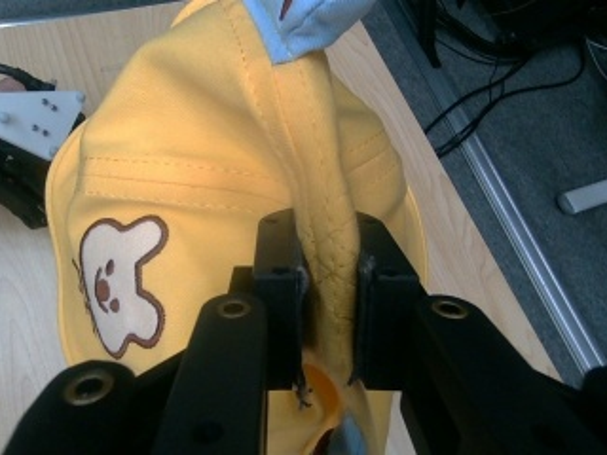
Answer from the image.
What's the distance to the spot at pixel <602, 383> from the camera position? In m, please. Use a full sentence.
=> Measured from the camera, the spot at pixel <602, 383> is 0.058 m away.
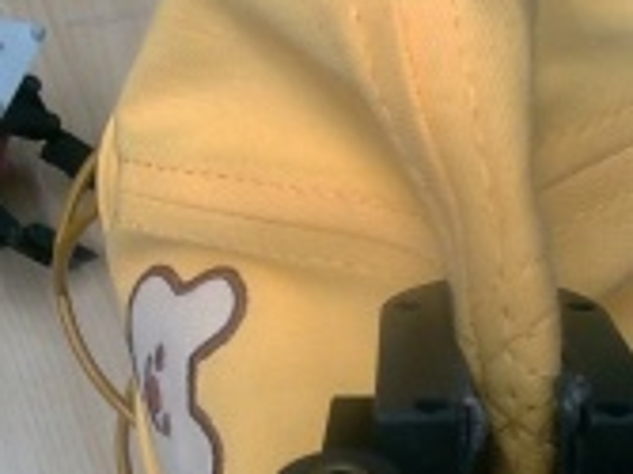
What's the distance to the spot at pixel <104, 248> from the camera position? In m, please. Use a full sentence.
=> Measured from the camera, the spot at pixel <104, 248> is 0.490 m away.
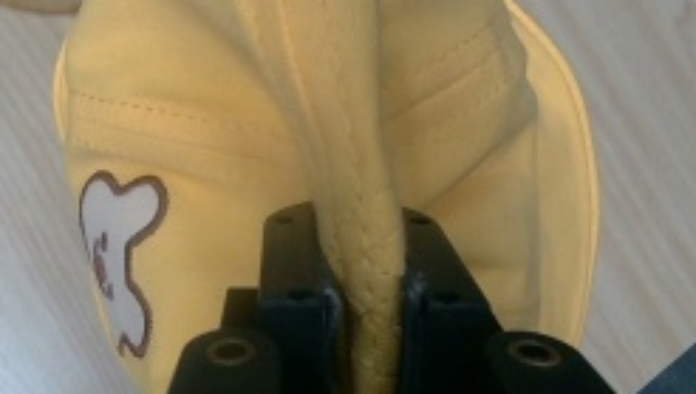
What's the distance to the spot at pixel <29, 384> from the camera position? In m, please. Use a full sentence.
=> Measured from the camera, the spot at pixel <29, 384> is 0.273 m away.
